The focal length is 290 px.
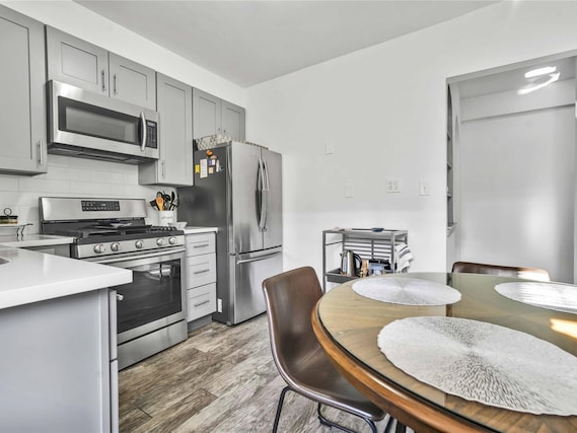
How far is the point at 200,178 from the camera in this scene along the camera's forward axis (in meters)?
2.99

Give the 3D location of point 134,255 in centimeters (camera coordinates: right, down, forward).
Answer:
(-113, 28, 211)

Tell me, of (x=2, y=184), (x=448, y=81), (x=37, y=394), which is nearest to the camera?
(x=37, y=394)

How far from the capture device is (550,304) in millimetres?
970

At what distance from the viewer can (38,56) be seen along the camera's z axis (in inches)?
77.5

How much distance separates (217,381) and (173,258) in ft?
3.34

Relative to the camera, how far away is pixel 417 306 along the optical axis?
0.97 m

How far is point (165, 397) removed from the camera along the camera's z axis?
1711 mm

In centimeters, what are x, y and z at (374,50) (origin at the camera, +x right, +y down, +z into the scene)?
(85, -163, 283)

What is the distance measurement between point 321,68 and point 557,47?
6.39 feet

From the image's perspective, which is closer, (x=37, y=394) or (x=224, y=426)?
(x=37, y=394)

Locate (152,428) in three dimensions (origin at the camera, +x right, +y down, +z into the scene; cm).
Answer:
(-69, 107, 146)

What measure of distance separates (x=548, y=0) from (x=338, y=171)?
1978 millimetres

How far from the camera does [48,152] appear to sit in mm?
2210

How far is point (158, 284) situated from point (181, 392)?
0.83 m

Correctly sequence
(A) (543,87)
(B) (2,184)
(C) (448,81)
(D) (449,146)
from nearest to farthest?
1. (B) (2,184)
2. (C) (448,81)
3. (D) (449,146)
4. (A) (543,87)

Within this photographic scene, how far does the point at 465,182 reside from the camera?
429 cm

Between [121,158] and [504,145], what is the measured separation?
15.4ft

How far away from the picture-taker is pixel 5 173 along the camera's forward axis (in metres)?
2.02

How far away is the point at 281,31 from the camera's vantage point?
2623 mm

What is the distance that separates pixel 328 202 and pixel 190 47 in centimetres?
209

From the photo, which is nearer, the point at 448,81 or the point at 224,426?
the point at 224,426
